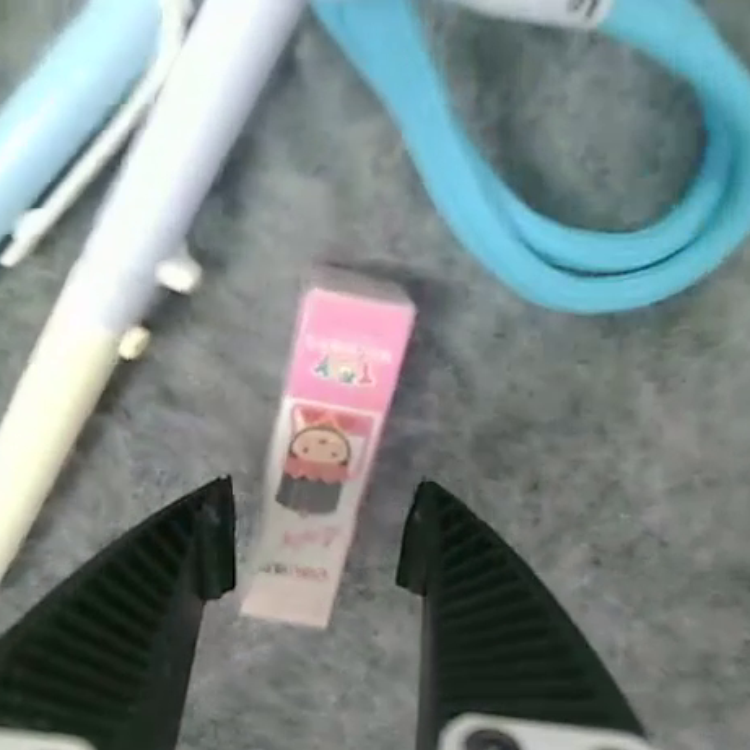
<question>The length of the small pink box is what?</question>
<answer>6.1 centimetres</answer>
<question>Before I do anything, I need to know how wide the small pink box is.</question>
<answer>1.7 centimetres</answer>
